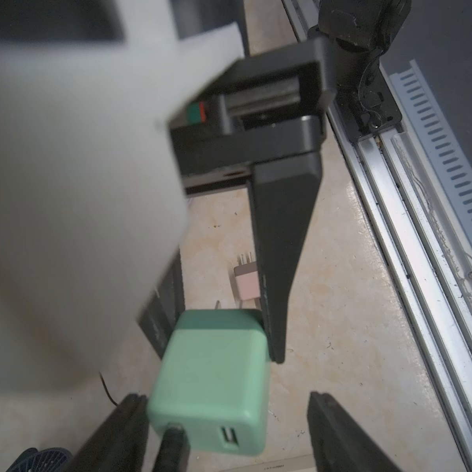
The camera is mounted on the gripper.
The mint-green charger plug is roughly 0.039 metres across.
Seen from the camera, the mint-green charger plug lies at a depth of 0.087 metres.
